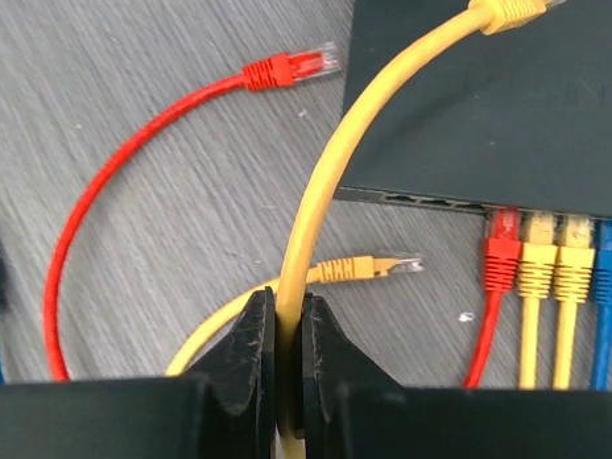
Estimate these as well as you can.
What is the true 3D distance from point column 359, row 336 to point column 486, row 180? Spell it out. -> Eight centimetres
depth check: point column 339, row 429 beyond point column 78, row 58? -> No
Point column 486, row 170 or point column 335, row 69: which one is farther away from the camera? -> Point column 335, row 69
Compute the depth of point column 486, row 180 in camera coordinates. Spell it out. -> Twenty centimetres
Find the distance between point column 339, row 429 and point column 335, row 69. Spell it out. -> Twenty-one centimetres
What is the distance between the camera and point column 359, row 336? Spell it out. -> Twenty-two centimetres
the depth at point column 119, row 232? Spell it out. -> Twenty-three centimetres
